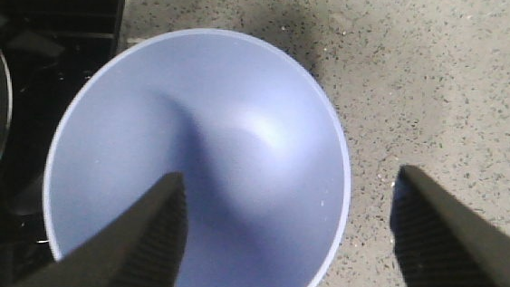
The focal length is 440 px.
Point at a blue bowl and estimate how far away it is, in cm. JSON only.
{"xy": [212, 106], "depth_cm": 26.4}
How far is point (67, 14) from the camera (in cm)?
31.8
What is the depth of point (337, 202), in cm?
21.4
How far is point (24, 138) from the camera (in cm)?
29.8
